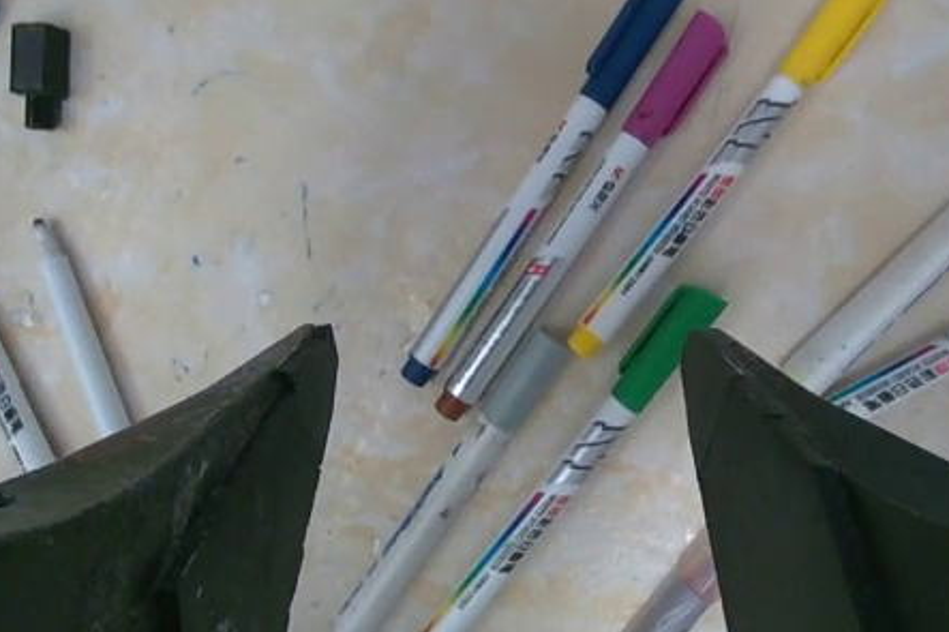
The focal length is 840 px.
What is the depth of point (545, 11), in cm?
26.0
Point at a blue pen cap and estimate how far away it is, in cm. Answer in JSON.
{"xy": [650, 7], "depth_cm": 24.6}
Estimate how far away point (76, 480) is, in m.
0.081
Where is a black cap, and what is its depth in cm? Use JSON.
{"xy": [41, 48], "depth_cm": 26.5}
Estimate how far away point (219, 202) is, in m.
0.269
